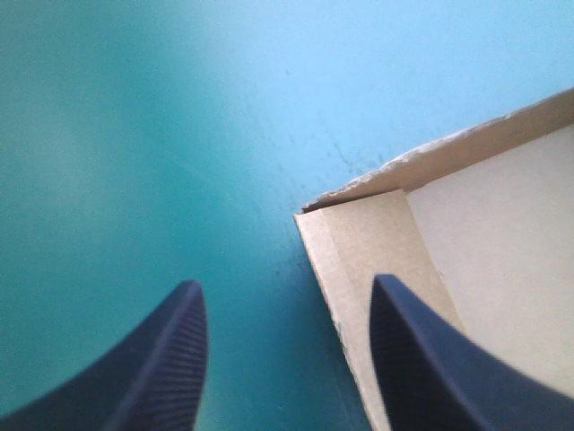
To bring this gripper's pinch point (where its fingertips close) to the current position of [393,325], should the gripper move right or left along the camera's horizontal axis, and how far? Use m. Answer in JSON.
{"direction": "right", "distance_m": 0.022}

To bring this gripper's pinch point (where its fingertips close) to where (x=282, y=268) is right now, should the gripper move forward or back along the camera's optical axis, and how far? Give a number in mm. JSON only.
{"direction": "forward", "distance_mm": 216}

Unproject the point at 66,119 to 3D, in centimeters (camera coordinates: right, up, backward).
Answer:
(-18.1, 6.1, -37.3)

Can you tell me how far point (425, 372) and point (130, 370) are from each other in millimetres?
51

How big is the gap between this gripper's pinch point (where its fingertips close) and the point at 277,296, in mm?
218

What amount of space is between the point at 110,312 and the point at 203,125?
6.41 inches

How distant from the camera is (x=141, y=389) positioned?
7.0 cm

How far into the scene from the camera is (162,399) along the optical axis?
8.2 cm

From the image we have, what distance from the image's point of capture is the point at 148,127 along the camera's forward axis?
36.6 cm

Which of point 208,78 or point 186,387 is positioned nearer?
point 186,387

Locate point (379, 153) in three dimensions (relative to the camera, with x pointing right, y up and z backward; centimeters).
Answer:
(7.4, 3.0, -34.2)

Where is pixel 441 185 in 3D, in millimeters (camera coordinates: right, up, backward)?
(118, 6, -331)

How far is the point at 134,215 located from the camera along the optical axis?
355mm

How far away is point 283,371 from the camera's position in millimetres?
324

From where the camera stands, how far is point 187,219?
13.78 inches

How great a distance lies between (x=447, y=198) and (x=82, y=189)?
28.7cm

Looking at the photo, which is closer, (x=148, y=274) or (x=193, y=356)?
(x=193, y=356)

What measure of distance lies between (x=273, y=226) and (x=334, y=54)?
0.147 meters

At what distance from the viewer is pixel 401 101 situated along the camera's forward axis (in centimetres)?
34.7

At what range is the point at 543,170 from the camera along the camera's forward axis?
32.4cm

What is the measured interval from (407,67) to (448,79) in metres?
0.032

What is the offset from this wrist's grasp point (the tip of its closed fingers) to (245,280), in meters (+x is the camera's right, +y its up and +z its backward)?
(-0.031, -0.035, -0.217)

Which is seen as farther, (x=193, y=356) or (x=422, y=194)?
(x=422, y=194)

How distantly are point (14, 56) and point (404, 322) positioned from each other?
418mm

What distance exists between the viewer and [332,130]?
349mm
